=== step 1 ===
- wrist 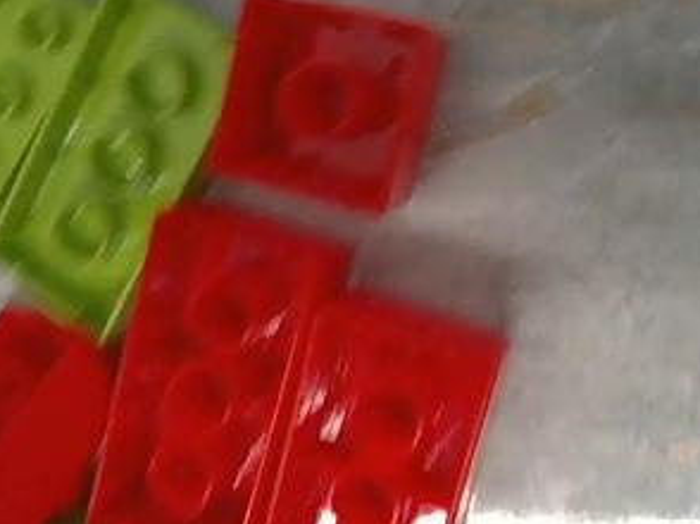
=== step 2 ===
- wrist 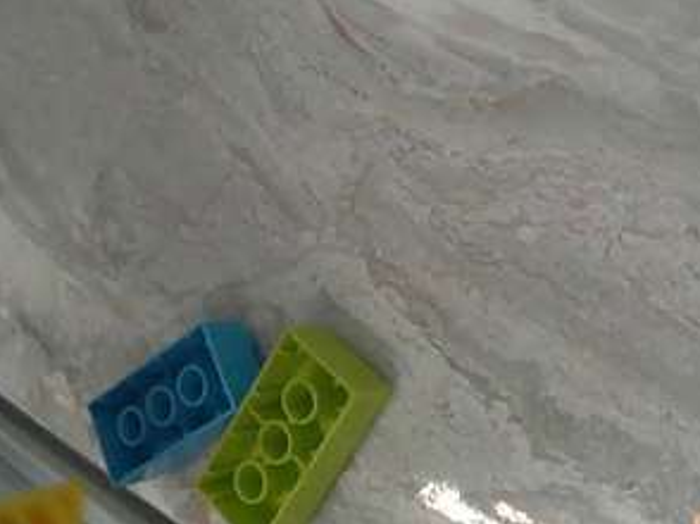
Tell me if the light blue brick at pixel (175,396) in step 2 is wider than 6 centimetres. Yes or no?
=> No
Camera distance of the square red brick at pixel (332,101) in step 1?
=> 15.5 centimetres
